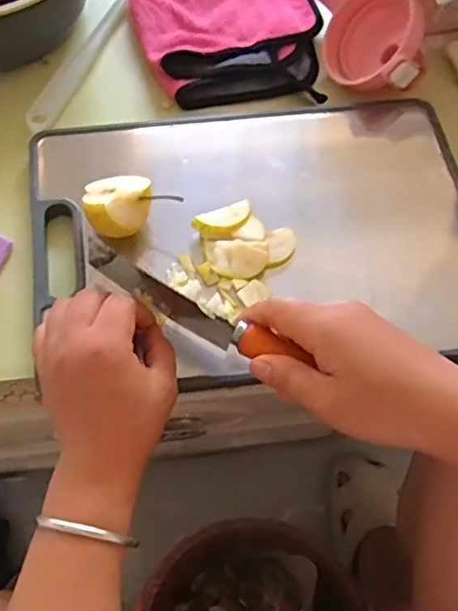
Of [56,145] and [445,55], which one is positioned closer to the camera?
[56,145]

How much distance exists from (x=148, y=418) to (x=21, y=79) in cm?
36.1

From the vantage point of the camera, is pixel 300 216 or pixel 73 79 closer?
pixel 300 216

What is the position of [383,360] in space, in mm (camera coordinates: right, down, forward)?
(80, 29, 313)

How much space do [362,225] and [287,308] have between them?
17.5cm

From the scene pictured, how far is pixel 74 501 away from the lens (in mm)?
329

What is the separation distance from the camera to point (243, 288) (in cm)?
43.6

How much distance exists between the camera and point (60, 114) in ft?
1.70

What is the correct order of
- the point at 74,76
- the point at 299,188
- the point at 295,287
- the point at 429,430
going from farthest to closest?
1. the point at 74,76
2. the point at 299,188
3. the point at 295,287
4. the point at 429,430

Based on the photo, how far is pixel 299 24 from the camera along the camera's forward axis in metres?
0.58

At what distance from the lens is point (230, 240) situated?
1.460ft

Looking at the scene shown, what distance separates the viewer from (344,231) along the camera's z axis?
477 mm

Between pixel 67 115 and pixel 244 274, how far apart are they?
0.753 feet

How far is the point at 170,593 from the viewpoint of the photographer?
0.66 m

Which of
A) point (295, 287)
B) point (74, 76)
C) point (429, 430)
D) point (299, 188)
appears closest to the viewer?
point (429, 430)

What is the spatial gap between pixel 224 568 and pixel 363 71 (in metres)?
0.55

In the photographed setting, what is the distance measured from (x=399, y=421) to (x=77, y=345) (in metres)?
0.18

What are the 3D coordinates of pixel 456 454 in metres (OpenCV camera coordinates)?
(0.118, 0.078, 0.314)

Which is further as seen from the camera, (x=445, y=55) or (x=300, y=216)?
(x=445, y=55)

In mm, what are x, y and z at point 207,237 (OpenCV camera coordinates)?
(-17, -52, 449)

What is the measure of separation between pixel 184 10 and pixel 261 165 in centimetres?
19.3

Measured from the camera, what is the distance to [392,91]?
1.723 ft

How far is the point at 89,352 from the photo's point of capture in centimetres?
33.6
